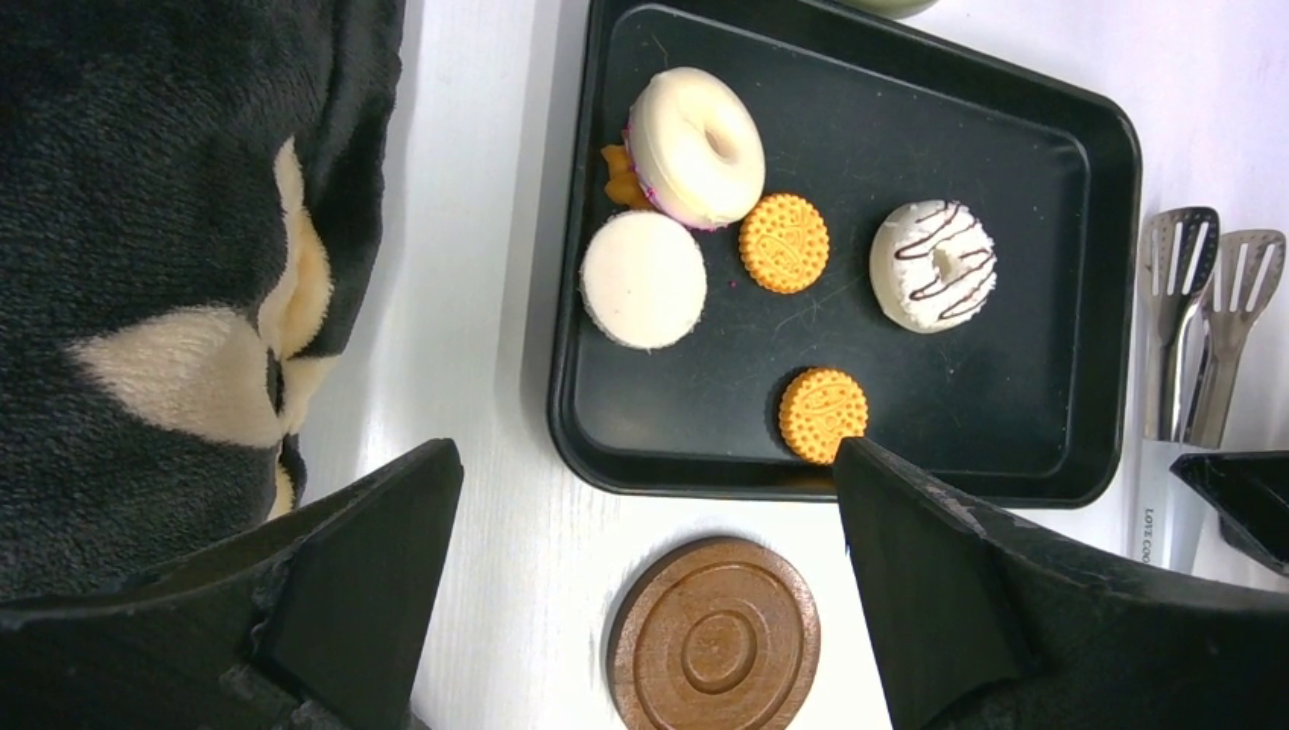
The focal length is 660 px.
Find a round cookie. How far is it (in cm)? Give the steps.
Location: (785, 228)
Opposite edges: (783, 193), (783, 292)
Span in the image = 292 - 193 = 99 px
True span ~ 4.8 cm
Depth = focal length * true span / span in the image = 660 * 4.8 / 99 = 32.0 cm
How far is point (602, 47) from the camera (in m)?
0.284
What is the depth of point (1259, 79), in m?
0.464
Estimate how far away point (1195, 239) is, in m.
0.425
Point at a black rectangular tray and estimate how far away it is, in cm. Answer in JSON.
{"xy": [902, 120], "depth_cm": 35.8}
